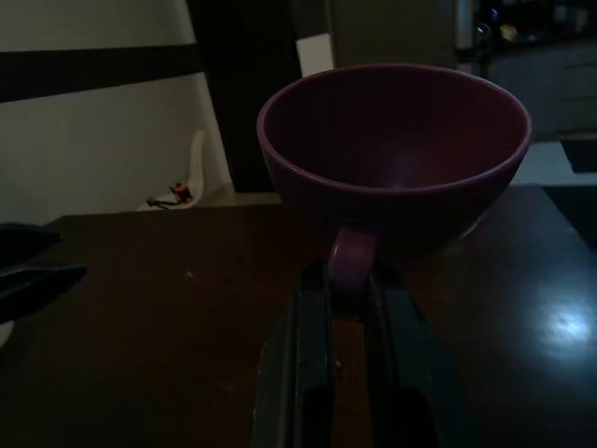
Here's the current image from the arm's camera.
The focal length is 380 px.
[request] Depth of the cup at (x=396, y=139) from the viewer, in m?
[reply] About 0.168 m
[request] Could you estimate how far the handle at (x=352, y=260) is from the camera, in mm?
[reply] About 99 mm
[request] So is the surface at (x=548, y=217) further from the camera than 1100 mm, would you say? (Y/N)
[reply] N
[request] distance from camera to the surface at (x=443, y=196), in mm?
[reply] About 96 mm
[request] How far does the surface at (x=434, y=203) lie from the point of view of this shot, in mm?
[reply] About 97 mm
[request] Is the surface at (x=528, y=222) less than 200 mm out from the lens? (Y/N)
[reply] N
